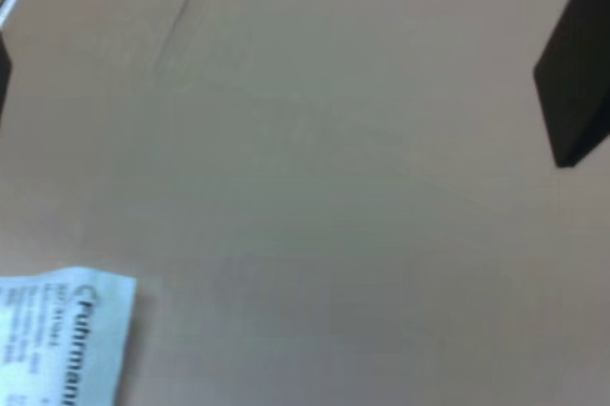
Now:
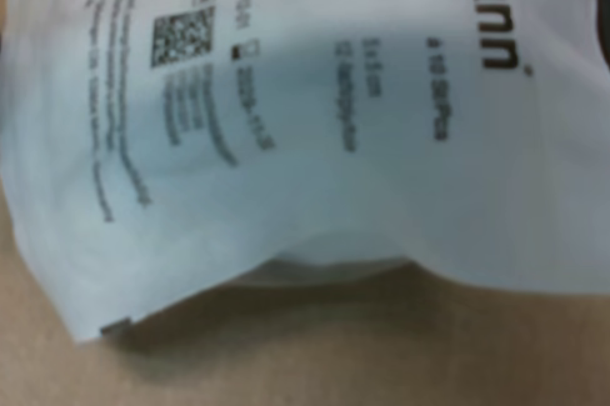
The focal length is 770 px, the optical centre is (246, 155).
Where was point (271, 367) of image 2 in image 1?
out of view
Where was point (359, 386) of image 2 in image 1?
out of view
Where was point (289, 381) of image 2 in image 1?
out of view
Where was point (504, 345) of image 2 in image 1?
out of view
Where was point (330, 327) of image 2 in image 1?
out of view
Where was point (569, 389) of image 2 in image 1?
out of view
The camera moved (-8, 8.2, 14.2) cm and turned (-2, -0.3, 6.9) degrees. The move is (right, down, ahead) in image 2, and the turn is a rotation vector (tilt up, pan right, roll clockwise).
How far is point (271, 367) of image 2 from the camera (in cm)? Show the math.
In image 1: out of view, so can't triangulate
Depth by eye ≈ 11.9 cm
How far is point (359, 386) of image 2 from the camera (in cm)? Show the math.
In image 1: out of view, so can't triangulate
Depth by eye ≈ 11.7 cm
